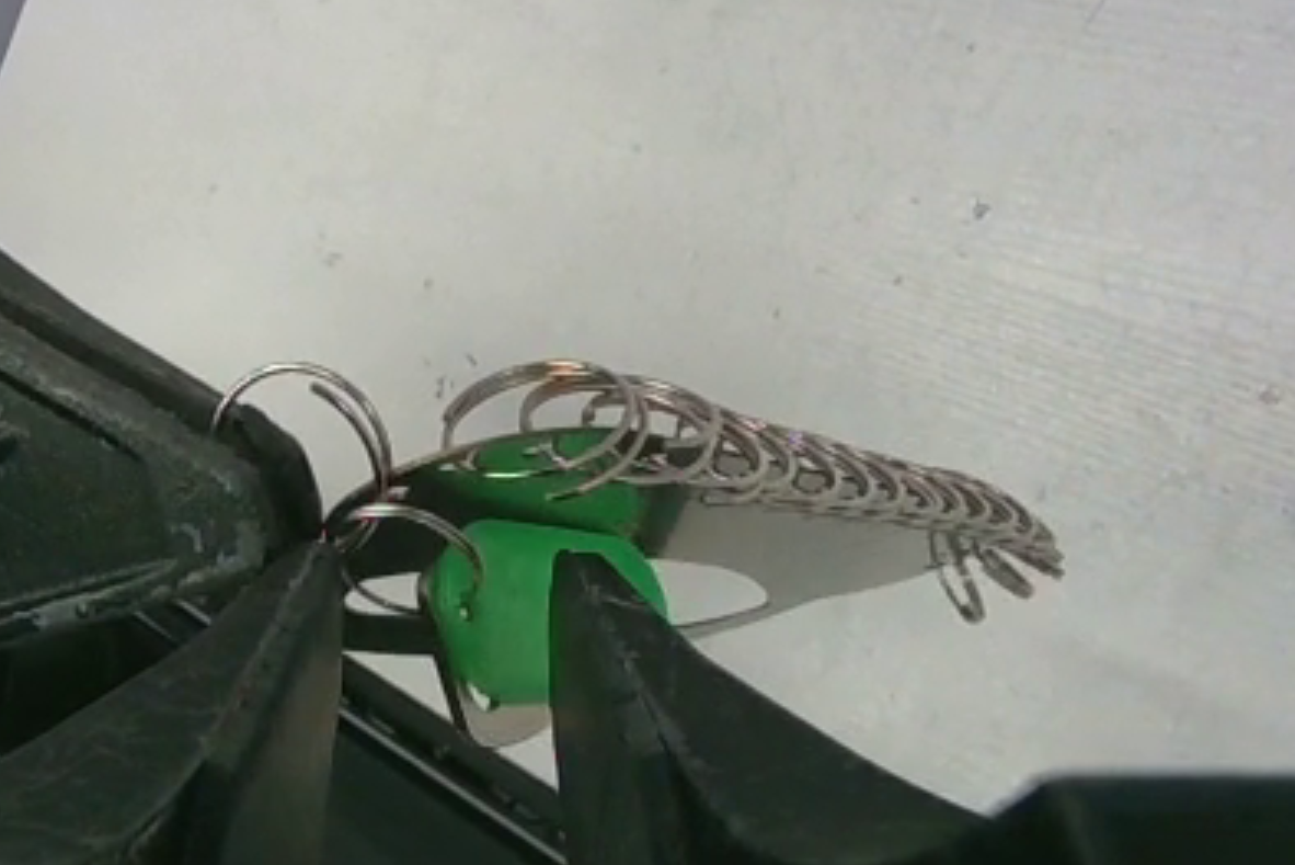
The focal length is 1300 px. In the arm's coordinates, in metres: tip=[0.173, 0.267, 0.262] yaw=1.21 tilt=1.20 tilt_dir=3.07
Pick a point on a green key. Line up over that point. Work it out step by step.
Green key: at (491, 613)
Where the gripper would land: (503, 585)
Error right in the image ~ -0.003 m
Error up in the image ~ -0.003 m
Image right, in the arm's axes = (cos(yaw), sin(yaw)) = (cos(1.21), sin(1.21)) = (0.353, 0.936)
Image up, in the arm's axes = (-sin(yaw), cos(yaw)) = (-0.936, 0.353)
Move = error right * image right + error up * image up = -0.003 * (0.353, 0.936) + (-0.003) * (-0.936, 0.353) = (0.002, -0.004) m
New position = tip + move = (0.173, 0.267) + (0.002, -0.004) = (0.175, 0.263) m
Length of the move = sqrt(0.002**2 + (-0.004)**2) = 0.004 m
Already lined up (within 0.02 m)? 0.004 < 0.02, so yes
